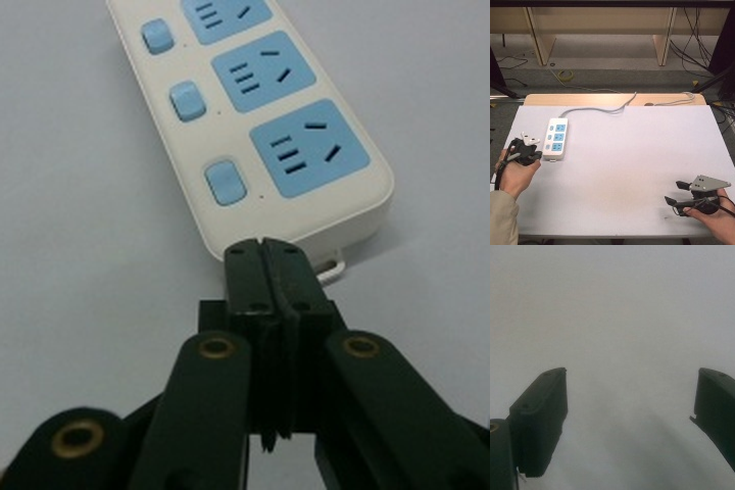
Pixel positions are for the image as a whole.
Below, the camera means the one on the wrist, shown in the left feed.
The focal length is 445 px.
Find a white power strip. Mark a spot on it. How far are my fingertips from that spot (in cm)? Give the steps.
Where the fingertips would meet: pixel (262, 274), depth ≈ 11.4 cm
White power strip: pixel (252, 113), depth ≈ 17.2 cm
Ahead = object depth - fingertip depth = 17.2 - 11.4 = 5.8 cm
Right of the fingertips ≈ 0.1 cm
Down from the fingertips ≈ -5.9 cm
Straight-line distance = √(ahead² + right² + down²) = √(5.8² + 0.1² + (-5.9)²) = 8.3 cm
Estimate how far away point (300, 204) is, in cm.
15.3
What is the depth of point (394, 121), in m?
0.195
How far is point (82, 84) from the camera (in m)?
0.235
